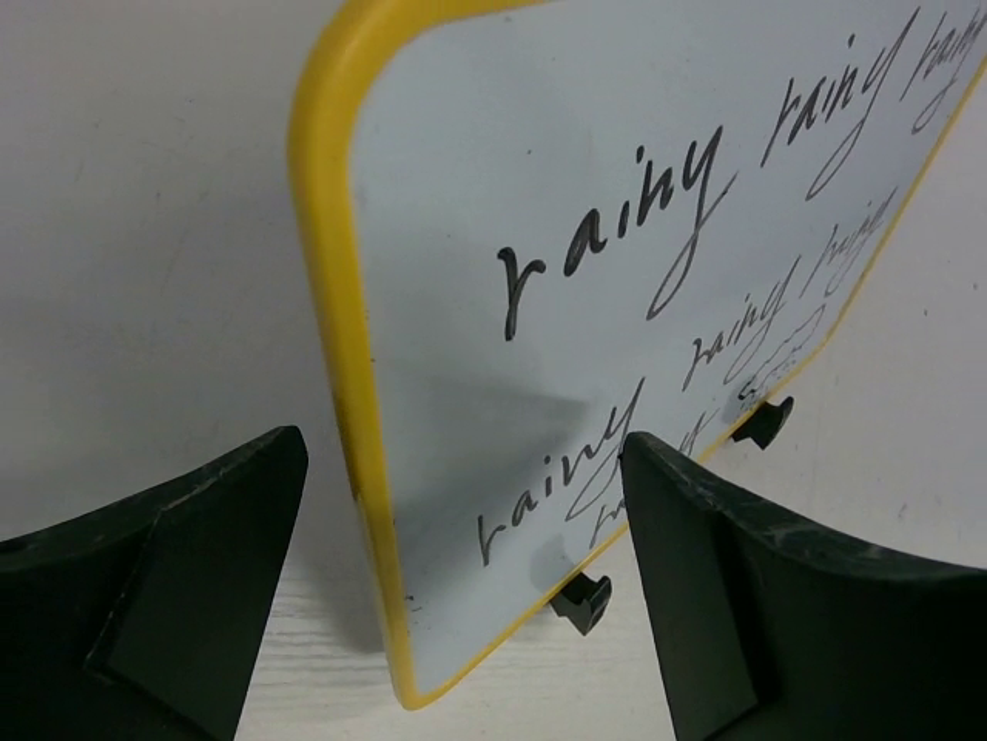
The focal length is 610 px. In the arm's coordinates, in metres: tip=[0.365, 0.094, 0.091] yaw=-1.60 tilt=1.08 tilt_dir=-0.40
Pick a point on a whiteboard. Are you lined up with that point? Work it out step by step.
Whiteboard: pixel (591, 219)
Going straight down, the gripper lands at: (460, 444)
Offset right in the image: about -0.001 m
Offset up in the image: about 0.042 m
Image right, in the arm's axes = (cos(yaw), sin(yaw)) = (cos(-1.60), sin(-1.60)) = (-0.029, -1.000)
Image up, in the arm's axes = (-sin(yaw), cos(yaw)) = (1.000, -0.029)
Move = offset right * image right + offset up * image up = -0.001 * (-0.029, -1.000) + 0.042 * (1.000, -0.029) = (0.042, 0.000) m
Goal = tip + move = (0.365, 0.094) + (0.042, 0.000) = (0.407, 0.094) m
Distance to move = sqrt(0.042^2 + 0.000^2) = 0.042 m
Lined up (within 0.02 m)? 0.042 >= 0.02, so no
